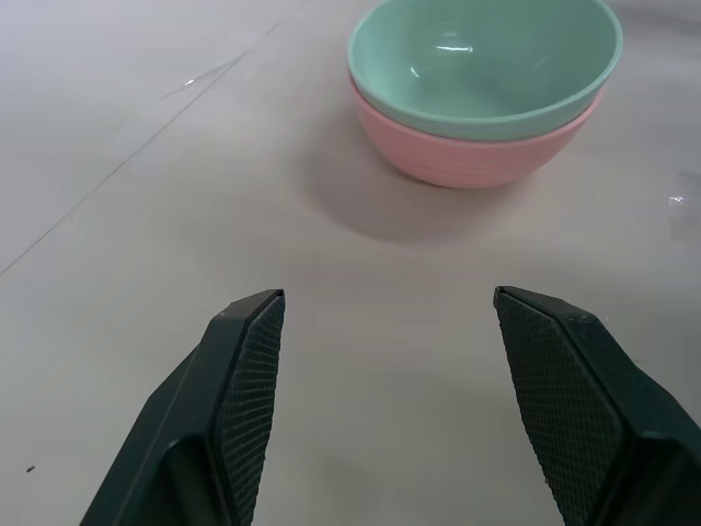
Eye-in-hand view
In camera coordinates, the spot at column 422, row 70 has a depth of 274 millimetres.
The camera sees the pink bowl near column 471, row 157 at a depth of 197 millimetres.
The camera depth at the spot at column 87, row 228 is 259 millimetres.
The spot at column 329, row 145 sits deeper in the scene than the spot at column 418, row 282, by 64 millimetres.
Relative to the camera, the spot at column 280, row 193 sits at a depth of 260 millimetres.
